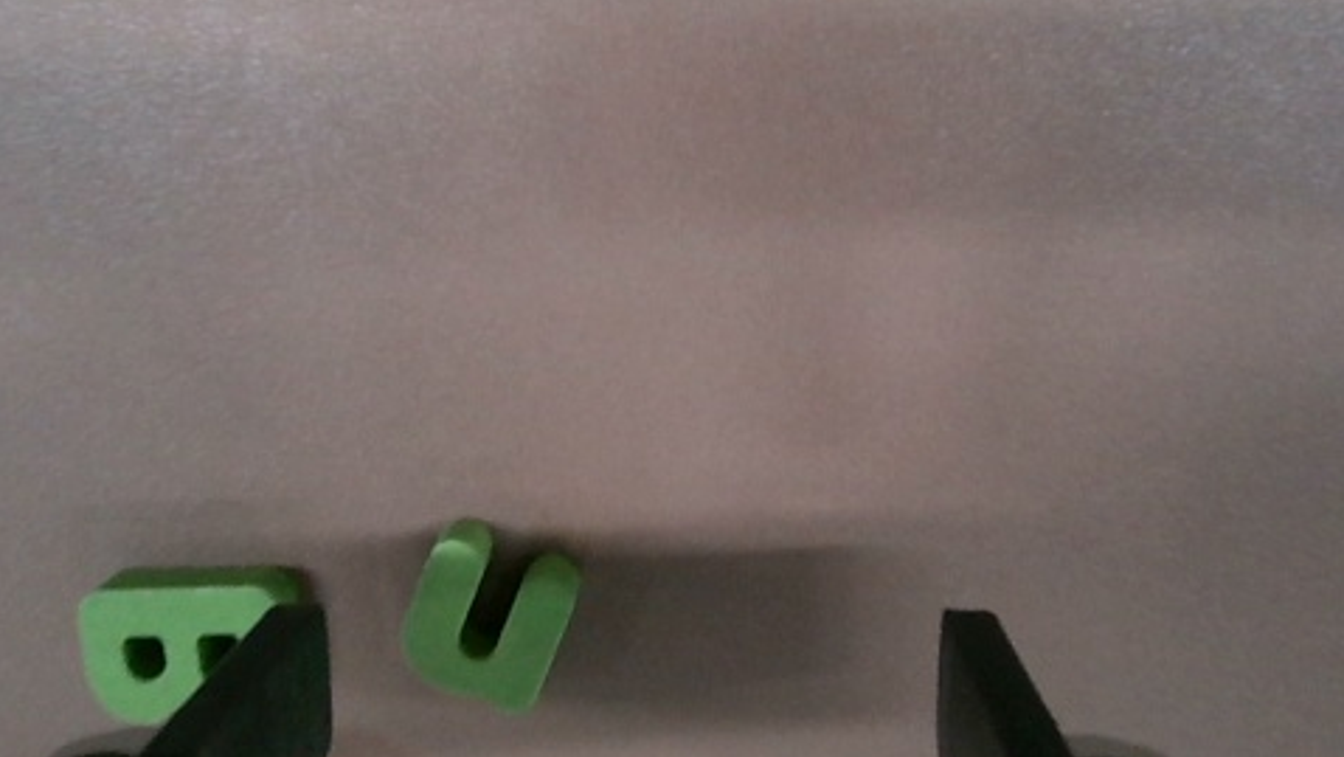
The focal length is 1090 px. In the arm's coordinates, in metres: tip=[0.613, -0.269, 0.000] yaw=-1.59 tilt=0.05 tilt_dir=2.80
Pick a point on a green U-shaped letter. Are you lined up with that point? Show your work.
Green U-shaped letter: pixel (496, 609)
Where the gripper would land: (636, 648)
Offset right in the image ≈ -0.022 m
Offset up in the image ≈ 0.007 m
Image right, in the arm's axes = (cos(yaw), sin(yaw)) = (cos(-1.59), sin(-1.59)) = (-0.019, -1.000)
Image up, in the arm's axes = (-sin(yaw), cos(yaw)) = (1.000, -0.019)
Move = offset right * image right + offset up * image up = -0.022 * (-0.019, -1.000) + 0.007 * (1.000, -0.019) = (0.007, 0.022) m
New position = tip + move = (0.613, -0.269) + (0.007, 0.022) = (0.620, -0.247) m
Distance to move = sqrt(0.007^2 + 0.022^2) = 0.023 m
Lined up (within 0.02 m)? 0.023 >= 0.02, so no
